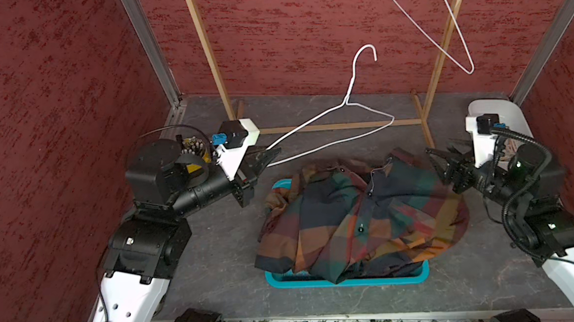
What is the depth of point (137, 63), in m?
1.038
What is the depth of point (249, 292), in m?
0.835
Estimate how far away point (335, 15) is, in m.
1.010
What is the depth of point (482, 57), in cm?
113.3
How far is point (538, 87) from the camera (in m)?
1.176
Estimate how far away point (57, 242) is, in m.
0.733
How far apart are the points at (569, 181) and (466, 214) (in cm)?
42.3
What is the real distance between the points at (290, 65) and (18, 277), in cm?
82.7
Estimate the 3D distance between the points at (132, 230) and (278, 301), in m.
0.472
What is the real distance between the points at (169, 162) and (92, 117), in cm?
53.8
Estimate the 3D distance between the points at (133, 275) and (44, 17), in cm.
57.8
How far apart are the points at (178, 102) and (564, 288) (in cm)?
117.7
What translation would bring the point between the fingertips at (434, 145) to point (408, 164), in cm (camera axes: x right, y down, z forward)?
-3.8, 4.4, 7.1
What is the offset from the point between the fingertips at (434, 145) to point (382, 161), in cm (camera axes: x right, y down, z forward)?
-9.2, 4.1, 9.7
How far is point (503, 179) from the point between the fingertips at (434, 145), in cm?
15.2
